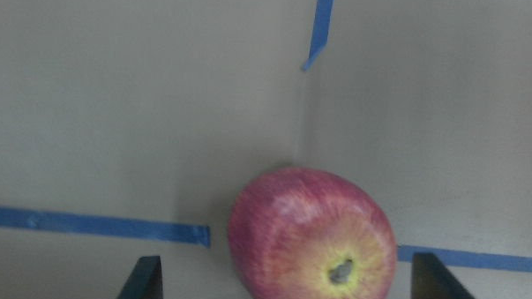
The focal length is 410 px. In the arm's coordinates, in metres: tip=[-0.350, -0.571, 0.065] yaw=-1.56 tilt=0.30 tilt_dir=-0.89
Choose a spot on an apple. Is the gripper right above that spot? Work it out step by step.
Apple: pixel (311, 247)
Spot straight below the gripper: (274, 254)
Offset right in the picture ≈ 0.015 m
Offset up in the picture ≈ 0.003 m
Picture right, in the arm's axes = (cos(yaw), sin(yaw)) = (cos(-1.56), sin(-1.56)) = (0.011, -1.000)
Picture up, in the arm's axes = (-sin(yaw), cos(yaw)) = (1.000, 0.011)
Move = offset right × picture right + offset up × picture up = 0.015 × (0.011, -1.000) + 0.003 × (1.000, 0.011) = (0.003, -0.015) m
New position = tip + move = (-0.350, -0.571) + (0.003, -0.015) = (-0.347, -0.586) m
Length of the move = √(0.003² + (-0.015)²) = 0.015 m
Lined up (within 0.02 m)? 0.015 < 0.02, so yes
